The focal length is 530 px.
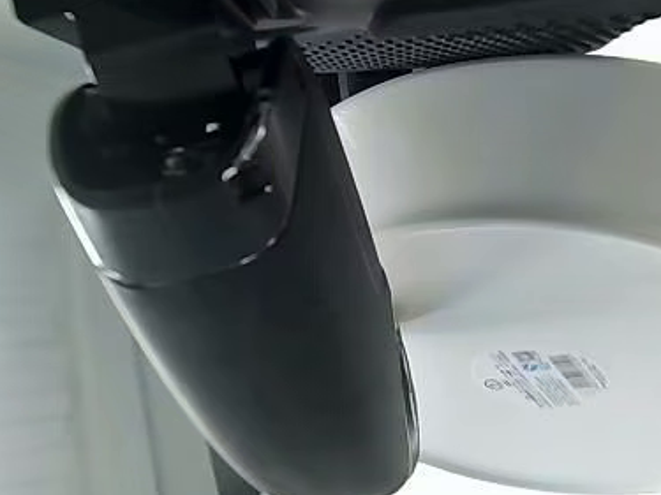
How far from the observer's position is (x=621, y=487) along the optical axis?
0.196 m

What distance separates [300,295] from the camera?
0.234ft

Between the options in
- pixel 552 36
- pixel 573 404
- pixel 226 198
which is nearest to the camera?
pixel 226 198

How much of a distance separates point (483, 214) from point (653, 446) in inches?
4.82

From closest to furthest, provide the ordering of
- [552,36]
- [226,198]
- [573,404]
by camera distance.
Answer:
1. [226,198]
2. [552,36]
3. [573,404]

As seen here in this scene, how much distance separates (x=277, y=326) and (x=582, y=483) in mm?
180

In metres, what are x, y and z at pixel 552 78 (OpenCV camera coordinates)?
(0.046, -0.035, 0.104)

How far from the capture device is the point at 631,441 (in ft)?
0.580

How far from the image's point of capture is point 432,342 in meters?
0.168

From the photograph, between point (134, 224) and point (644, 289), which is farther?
point (644, 289)

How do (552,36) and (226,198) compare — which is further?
(552,36)

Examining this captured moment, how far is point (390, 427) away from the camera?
3.72 inches

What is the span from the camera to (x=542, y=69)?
10.4 cm

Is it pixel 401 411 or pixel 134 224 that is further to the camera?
pixel 401 411

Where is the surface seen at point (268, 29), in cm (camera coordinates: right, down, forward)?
(-0.7, -2.4, 5.7)

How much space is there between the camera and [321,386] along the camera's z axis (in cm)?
8.2

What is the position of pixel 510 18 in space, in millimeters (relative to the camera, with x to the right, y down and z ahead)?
(21, -26, 58)

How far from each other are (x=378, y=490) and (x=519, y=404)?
0.332 feet

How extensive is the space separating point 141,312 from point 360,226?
0.100ft

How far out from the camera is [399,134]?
117 mm

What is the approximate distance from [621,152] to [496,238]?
0.031 meters

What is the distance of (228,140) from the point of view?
60 mm

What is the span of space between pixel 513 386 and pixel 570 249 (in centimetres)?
8.0
